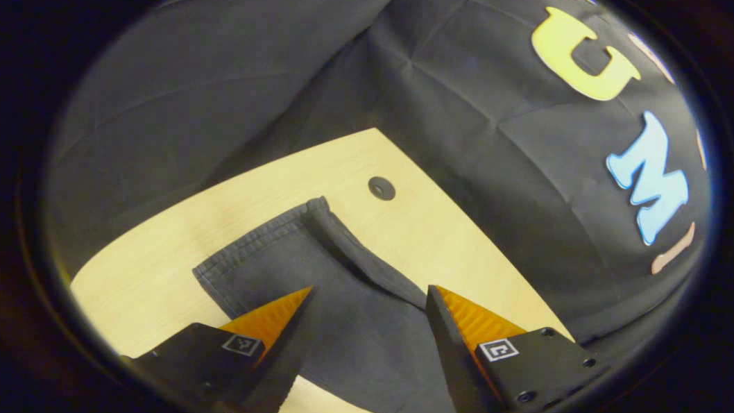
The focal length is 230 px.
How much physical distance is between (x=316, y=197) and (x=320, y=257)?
11.8cm

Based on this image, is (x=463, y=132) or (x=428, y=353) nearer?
(x=428, y=353)

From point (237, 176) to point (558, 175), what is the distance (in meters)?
0.75

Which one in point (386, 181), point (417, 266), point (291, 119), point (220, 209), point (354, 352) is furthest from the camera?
point (291, 119)

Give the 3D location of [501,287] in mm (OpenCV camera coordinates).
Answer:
(307, 214, 411)

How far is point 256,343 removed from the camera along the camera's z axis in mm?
66

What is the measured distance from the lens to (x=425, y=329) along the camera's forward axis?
275 millimetres

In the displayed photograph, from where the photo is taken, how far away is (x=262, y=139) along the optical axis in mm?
941

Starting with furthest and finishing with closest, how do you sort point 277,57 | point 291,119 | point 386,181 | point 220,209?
point 291,119 → point 277,57 → point 386,181 → point 220,209

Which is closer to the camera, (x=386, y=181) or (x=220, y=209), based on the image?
(x=220, y=209)

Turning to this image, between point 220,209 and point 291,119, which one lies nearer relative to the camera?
point 220,209

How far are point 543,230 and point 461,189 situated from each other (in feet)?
1.00

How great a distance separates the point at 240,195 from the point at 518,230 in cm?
71.5

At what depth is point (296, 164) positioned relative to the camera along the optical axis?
389mm

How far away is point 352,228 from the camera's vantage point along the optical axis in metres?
0.35

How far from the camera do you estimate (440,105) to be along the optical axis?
2.002 feet

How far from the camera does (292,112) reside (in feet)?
3.06

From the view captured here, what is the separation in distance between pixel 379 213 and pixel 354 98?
2.299ft

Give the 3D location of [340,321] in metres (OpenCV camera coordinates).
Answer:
(-0.035, 0.165, 0.245)

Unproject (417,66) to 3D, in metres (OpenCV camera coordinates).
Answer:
(0.168, -0.545, 0.609)

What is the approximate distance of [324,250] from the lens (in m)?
0.31

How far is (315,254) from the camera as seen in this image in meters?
0.30

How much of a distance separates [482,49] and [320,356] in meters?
0.86
